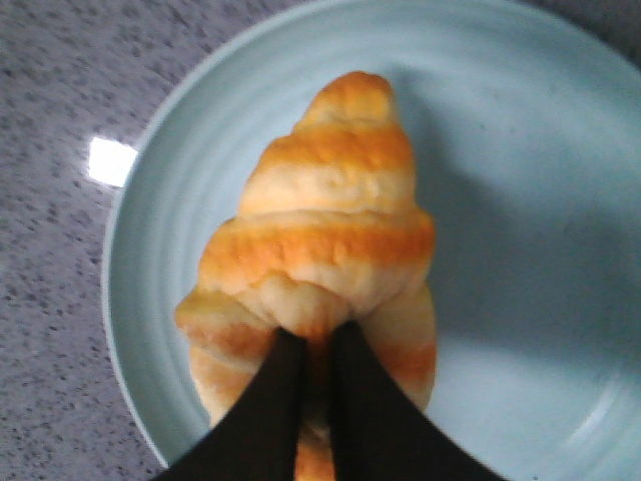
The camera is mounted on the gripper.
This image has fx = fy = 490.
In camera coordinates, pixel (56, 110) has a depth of 18 cm.
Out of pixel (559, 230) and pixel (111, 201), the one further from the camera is pixel (111, 201).
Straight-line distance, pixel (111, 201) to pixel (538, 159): 15 cm.
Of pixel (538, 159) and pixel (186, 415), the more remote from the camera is pixel (186, 415).
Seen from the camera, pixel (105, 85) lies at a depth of 18 cm.
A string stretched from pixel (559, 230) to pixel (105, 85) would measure 17 cm.
